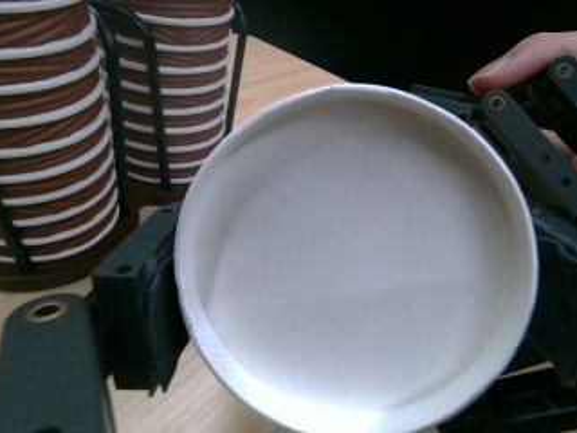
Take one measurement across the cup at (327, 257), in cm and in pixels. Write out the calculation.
Actual size ~ 6.9 cm
Endpoints: (174, 257), (538, 257)
Apparent size = 538 - 174 = 364 px
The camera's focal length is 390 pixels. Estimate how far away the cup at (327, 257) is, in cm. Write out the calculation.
Distance = focal length * actual size / apparent size = 390 * 6.9 / 364 = 7.4 cm
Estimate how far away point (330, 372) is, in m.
0.079
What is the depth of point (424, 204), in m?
0.080
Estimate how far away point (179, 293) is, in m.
0.075
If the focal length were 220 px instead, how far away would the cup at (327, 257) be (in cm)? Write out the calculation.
Distance = focal length * actual size / apparent size = 220 * 6.9 / 364 = 4.2 cm
